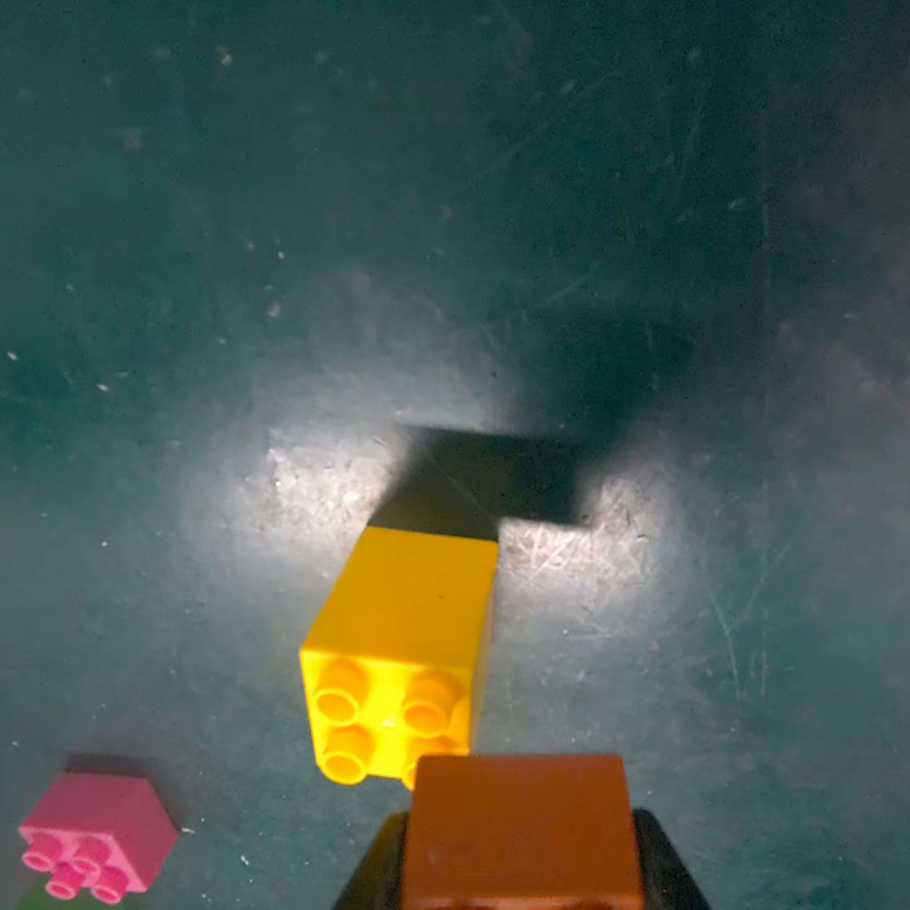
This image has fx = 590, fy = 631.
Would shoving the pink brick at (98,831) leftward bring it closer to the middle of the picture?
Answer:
No.
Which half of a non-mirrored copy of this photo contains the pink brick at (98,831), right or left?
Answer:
Left.
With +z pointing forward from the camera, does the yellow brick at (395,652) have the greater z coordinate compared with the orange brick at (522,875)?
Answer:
Yes.
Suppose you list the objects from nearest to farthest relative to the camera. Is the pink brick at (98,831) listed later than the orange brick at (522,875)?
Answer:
Yes.
